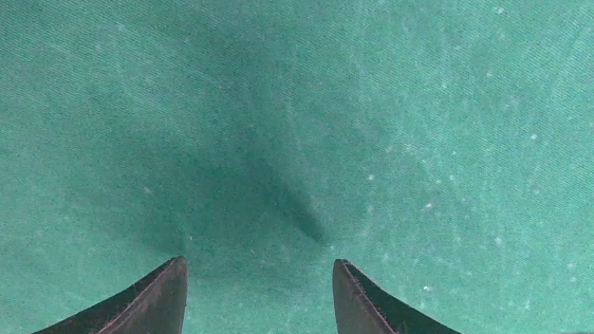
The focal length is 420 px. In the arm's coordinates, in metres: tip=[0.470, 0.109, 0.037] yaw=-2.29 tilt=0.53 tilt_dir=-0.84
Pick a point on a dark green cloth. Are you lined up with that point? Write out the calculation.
Dark green cloth: pixel (264, 119)
Where the gripper would land: (258, 244)
Offset right in the image ≈ 0.004 m
Offset up in the image ≈ 0.050 m
Image right, in the arm's axes = (cos(yaw), sin(yaw)) = (cos(-2.29), sin(-2.29)) = (-0.659, -0.752)
Image up, in the arm's axes = (-sin(yaw), cos(yaw)) = (0.752, -0.659)
Move = offset right · image right + offset up · image up = 0.004 · (-0.659, -0.752) + 0.050 · (0.752, -0.659) = (0.035, -0.036) m
Target = tip + move = (0.470, 0.109) + (0.035, -0.036) = (0.505, 0.073) m
Length of the move = √(0.035² + (-0.036)²) = 0.050 m
Lined up (within 0.02 m)? 0.050 ≥ 0.02, so no
